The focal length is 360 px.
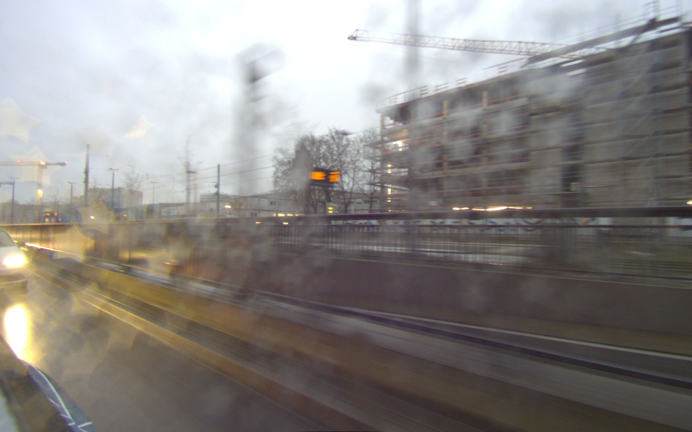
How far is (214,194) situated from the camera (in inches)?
1948

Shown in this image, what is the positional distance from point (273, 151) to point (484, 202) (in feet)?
125

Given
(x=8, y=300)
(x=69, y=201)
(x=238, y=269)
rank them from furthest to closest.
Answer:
1. (x=69, y=201)
2. (x=238, y=269)
3. (x=8, y=300)

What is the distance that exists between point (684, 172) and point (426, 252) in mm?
34515

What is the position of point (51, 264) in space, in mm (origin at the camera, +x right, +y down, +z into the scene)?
(-9097, 1504, 11325)

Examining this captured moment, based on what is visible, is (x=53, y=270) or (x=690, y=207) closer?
(x=53, y=270)

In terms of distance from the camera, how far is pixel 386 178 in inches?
2176

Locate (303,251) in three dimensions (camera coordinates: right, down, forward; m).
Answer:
(-1.26, 1.20, 12.16)

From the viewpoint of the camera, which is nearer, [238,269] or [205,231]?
[238,269]

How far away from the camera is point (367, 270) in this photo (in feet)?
33.0

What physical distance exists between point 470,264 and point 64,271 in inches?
436

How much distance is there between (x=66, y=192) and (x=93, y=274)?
42.1m

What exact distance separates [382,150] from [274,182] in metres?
21.7

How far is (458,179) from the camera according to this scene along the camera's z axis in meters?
26.0

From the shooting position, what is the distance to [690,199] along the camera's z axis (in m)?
32.5

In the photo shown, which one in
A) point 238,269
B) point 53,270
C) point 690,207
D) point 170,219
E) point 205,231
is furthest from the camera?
point 690,207

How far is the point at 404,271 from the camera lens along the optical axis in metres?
9.31

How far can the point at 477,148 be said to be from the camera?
48.4 meters

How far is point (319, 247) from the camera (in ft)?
46.8

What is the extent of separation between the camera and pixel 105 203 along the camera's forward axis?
35.2 meters

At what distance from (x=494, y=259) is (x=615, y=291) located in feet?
9.76

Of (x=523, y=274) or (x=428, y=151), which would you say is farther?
(x=428, y=151)

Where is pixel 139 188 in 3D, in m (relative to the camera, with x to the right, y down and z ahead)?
(-15.52, -1.94, 27.74)
